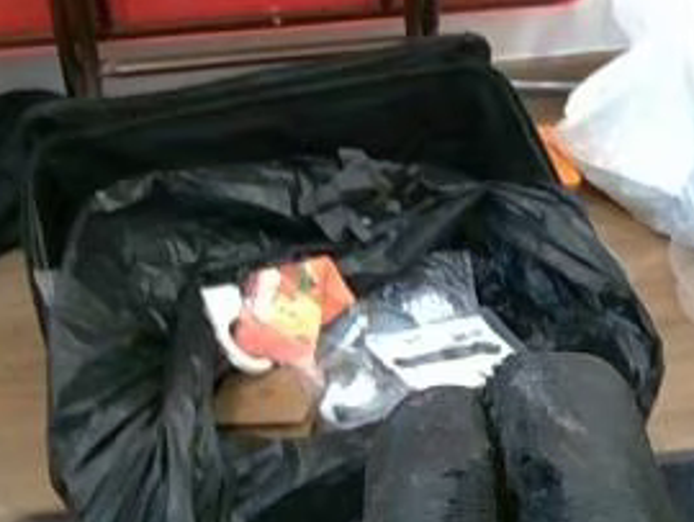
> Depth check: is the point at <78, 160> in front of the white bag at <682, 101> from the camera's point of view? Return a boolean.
True
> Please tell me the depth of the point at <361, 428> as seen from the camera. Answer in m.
Approx. 0.831 metres.
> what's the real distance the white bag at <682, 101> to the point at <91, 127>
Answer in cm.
Approx. 67.8 centimetres.
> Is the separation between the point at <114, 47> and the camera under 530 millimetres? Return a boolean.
False
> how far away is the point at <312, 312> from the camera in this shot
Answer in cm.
Approx. 95.0 centimetres.
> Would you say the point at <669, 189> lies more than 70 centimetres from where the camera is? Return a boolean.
True
